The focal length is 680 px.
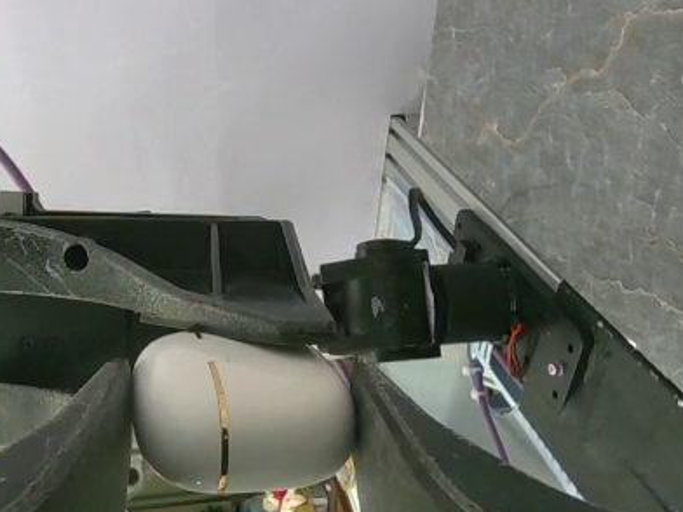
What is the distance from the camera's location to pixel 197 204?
2.564 feet

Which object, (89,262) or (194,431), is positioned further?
(89,262)

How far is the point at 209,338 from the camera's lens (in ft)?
0.494

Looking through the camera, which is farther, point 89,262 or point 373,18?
point 373,18

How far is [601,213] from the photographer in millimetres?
448

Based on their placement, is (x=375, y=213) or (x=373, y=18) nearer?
(x=373, y=18)

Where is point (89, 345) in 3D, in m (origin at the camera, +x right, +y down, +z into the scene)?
(-0.080, 0.029, 0.209)

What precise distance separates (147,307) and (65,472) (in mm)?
89

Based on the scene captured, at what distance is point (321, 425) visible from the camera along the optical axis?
13.2 centimetres

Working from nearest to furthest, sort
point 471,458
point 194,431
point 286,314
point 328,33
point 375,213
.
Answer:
1. point 471,458
2. point 194,431
3. point 286,314
4. point 328,33
5. point 375,213

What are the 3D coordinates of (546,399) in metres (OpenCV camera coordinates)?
(0.145, 0.103, 0.504)

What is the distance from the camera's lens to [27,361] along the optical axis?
0.205m

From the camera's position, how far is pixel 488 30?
0.575m

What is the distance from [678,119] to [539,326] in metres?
0.177

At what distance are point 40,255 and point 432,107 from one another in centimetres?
55.0

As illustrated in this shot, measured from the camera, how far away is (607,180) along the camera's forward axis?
1.455 ft

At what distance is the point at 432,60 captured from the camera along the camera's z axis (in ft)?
2.239

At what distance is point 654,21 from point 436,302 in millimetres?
224

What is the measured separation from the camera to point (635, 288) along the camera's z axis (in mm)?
424

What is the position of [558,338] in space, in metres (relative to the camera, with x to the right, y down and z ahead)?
(0.146, 0.057, 0.483)

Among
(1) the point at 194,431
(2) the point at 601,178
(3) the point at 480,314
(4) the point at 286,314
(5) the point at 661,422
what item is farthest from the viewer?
(3) the point at 480,314

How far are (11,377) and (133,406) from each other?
0.331 feet

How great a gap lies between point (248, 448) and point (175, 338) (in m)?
0.034
